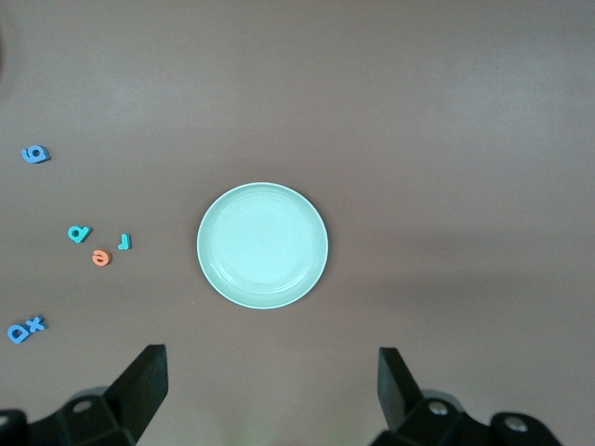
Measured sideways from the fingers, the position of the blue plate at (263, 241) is 0.042 metres to the left.
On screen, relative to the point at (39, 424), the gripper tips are higher.
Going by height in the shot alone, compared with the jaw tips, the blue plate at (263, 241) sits higher.
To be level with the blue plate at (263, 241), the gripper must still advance 0.405 metres.
